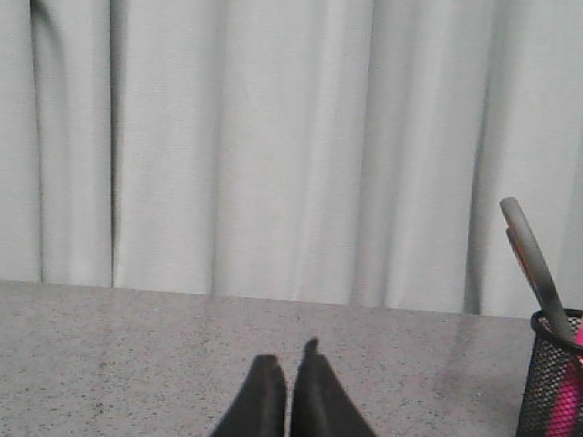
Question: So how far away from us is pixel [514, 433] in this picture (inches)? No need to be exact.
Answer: approximately 18 inches

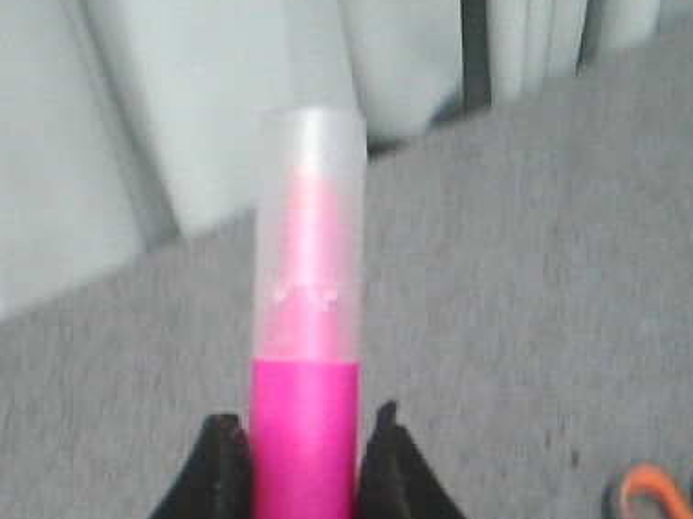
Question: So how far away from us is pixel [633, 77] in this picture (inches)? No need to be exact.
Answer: approximately 24 inches

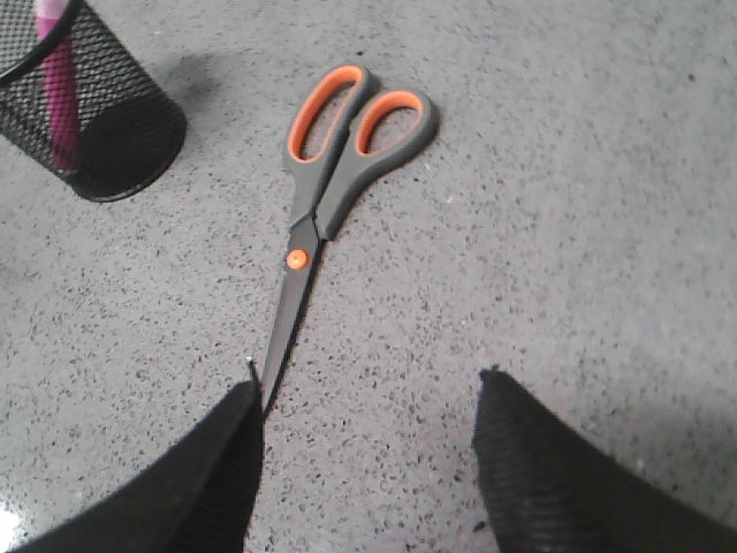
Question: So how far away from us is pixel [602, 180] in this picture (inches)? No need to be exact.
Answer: approximately 10 inches

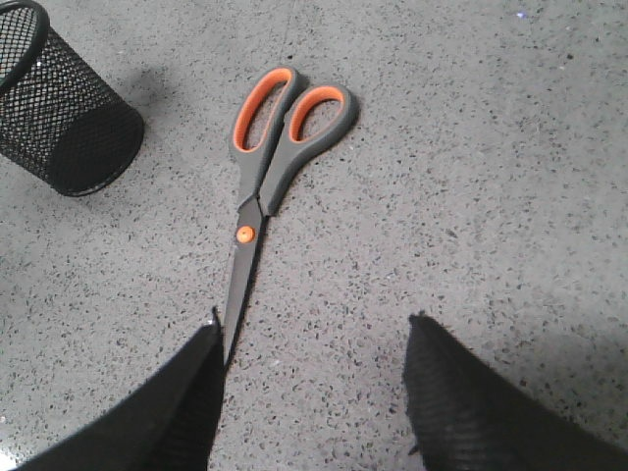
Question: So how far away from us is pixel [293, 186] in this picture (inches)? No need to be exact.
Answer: approximately 11 inches

